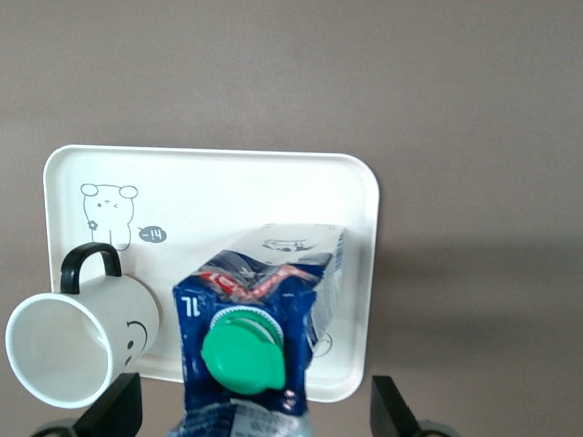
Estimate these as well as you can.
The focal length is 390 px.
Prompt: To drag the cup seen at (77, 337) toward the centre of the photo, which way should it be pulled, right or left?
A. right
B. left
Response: A

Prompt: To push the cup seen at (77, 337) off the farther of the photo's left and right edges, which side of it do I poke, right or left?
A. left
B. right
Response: A

